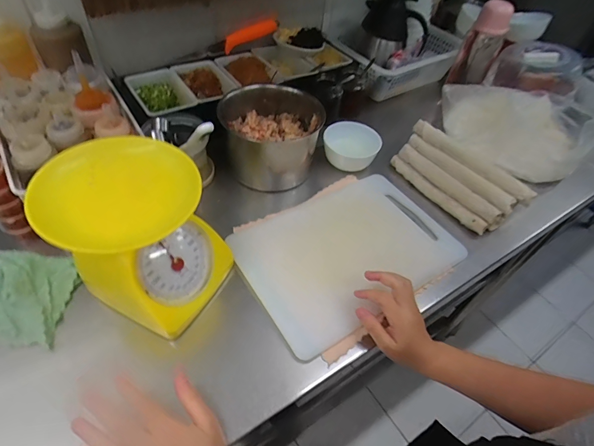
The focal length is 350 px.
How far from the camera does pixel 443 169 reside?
63.1cm

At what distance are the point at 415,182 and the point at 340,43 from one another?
1.361 feet

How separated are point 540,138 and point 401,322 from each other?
578 mm

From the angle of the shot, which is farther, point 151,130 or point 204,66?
point 204,66

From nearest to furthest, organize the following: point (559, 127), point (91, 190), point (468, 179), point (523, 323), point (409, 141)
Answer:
1. point (91, 190)
2. point (468, 179)
3. point (409, 141)
4. point (559, 127)
5. point (523, 323)

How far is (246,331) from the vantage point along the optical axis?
1.920 feet

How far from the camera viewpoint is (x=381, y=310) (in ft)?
1.487

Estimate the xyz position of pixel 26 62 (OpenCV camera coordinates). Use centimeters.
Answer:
(-38.7, -22.9, 50.7)

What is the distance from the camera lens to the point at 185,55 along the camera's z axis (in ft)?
2.409

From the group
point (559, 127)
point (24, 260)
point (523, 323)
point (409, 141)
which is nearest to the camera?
point (24, 260)

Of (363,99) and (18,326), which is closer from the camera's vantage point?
(18,326)

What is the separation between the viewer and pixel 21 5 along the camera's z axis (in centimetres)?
54.0

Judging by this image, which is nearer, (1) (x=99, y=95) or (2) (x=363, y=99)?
(1) (x=99, y=95)

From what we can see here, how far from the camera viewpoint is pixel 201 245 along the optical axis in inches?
18.52

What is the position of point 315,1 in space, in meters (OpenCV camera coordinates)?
(0.041, -0.507, 0.812)

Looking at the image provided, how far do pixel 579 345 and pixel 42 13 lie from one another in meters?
1.998

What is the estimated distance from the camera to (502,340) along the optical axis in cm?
149.3

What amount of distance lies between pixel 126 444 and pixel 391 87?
2.684 ft

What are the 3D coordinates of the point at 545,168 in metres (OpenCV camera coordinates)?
(0.485, -0.107, 0.693)

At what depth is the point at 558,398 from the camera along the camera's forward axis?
1.235 feet

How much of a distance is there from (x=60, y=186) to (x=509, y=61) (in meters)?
0.986

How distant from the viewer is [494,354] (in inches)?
59.22

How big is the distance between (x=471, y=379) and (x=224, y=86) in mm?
651
